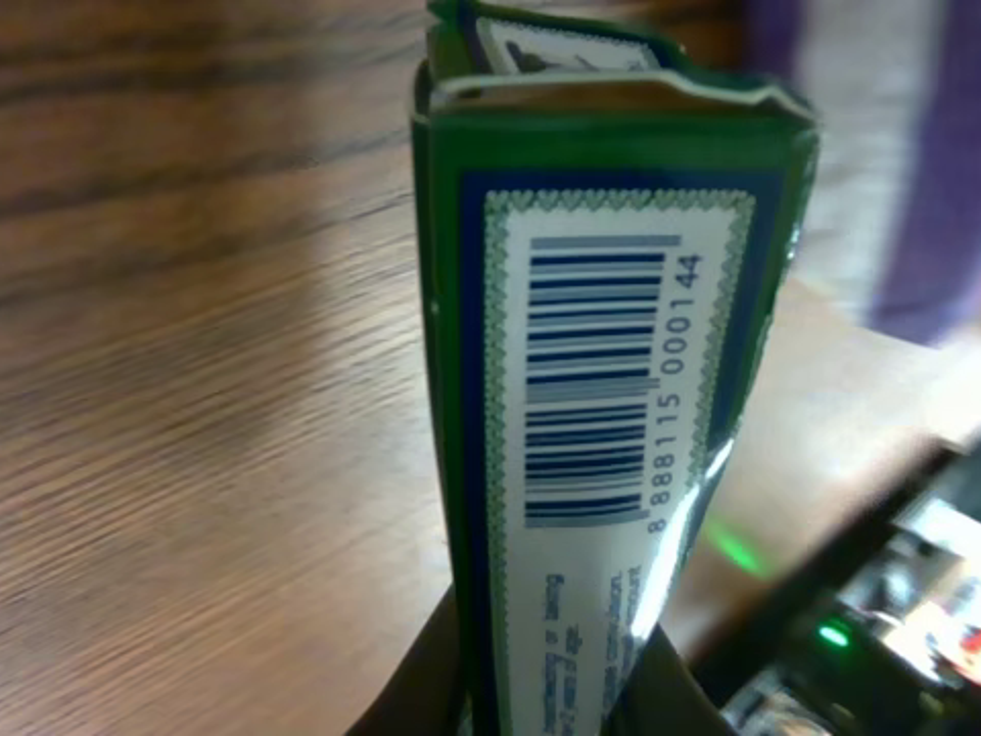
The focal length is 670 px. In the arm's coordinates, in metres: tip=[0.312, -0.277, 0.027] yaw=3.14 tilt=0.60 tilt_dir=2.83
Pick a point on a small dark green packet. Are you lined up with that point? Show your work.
Small dark green packet: pixel (616, 162)
Spot straight below the gripper: (423, 444)
Offset right in the image ≈ -0.006 m (measured in the arm's xy plane; from this camera angle, the point appears right of the landing spot)
Offset up in the image ≈ 0.070 m
Image right, in the arm's axes = (cos(yaw), sin(yaw)) = (cos(3.14), sin(3.14)) = (-1.000, 0.002)
Image up, in the arm's axes = (-sin(yaw), cos(yaw)) = (-0.002, -1.000)
Move = offset right × image right + offset up × image up = -0.006 × (-1.000, 0.002) + 0.070 × (-0.002, -1.000) = (0.006, -0.070) m
Target = tip + move = (0.312, -0.277) + (0.006, -0.070) = (0.318, -0.347) m
Length of the move = √(0.006² + (-0.070)²) = 0.070 m
Lined up (within 0.02 m)? 0.070 ≥ 0.02, so no
